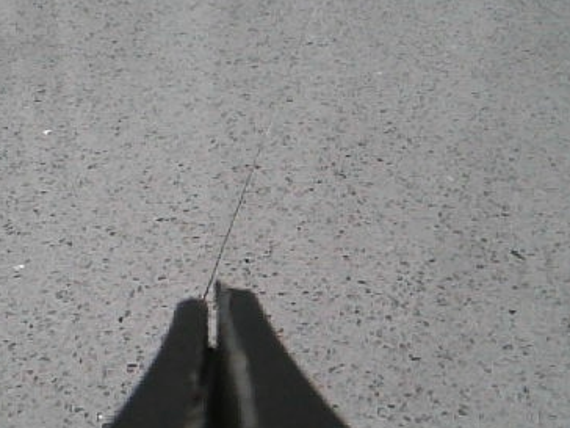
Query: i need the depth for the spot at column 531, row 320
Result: 32.6 cm
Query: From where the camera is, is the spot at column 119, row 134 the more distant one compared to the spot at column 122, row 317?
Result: yep
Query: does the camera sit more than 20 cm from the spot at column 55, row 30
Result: yep
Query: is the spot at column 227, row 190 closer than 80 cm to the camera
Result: yep
